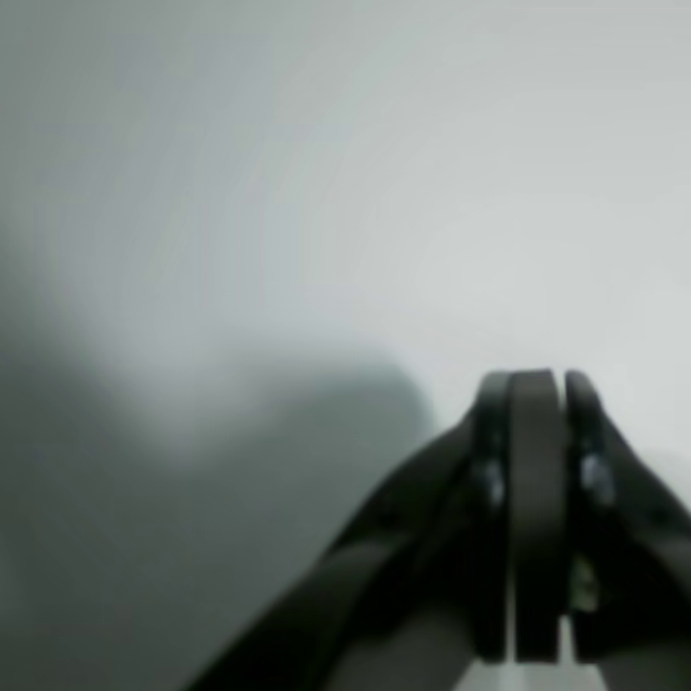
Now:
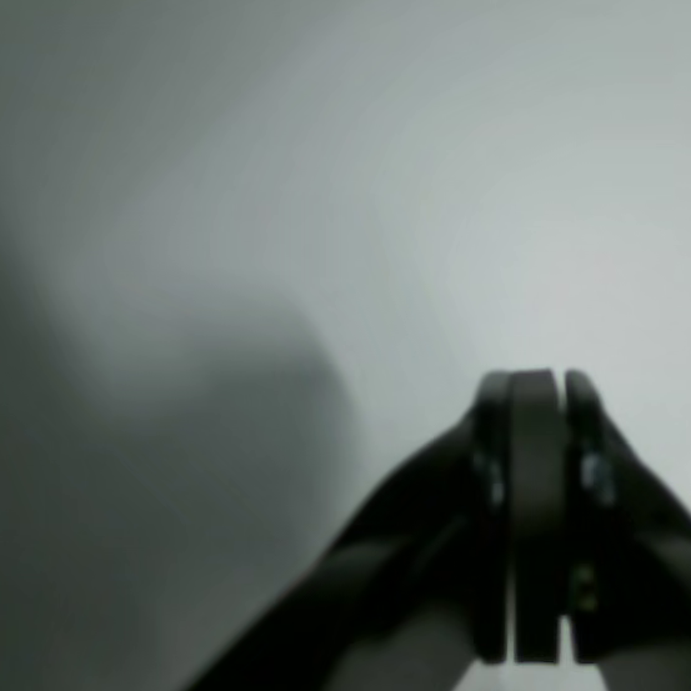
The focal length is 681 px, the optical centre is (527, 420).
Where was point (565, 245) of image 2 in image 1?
[224, 314]
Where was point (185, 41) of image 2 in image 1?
out of view
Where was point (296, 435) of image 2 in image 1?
[21, 586]
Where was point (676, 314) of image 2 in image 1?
[345, 366]
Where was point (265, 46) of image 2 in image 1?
out of view
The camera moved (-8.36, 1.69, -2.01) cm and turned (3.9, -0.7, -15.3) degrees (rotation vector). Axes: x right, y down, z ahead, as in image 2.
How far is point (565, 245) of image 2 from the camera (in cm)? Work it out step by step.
In image 1: (224, 314)
Lens distortion: small
Without the rotation = (224, 314) rotated by (-3.9, 0.7, 15.3) degrees = (269, 287)
Disparity in x = 269 - 565 = -296 px
Pixels from centre = 269 - 527 = -258 px
Depth = (focal length · move right - pixels from centre · move ahead) / disparity = (681 · (-8.36) - (-258) · (-2.01)) / (-296) = (-5693.16 - 518.58) / (-296) = -6211.74 / (-296) = 21.0 cm
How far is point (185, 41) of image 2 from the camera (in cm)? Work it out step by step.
In image 1: out of view, so can't triangulate
Estimated depth ≈ 26.3 cm
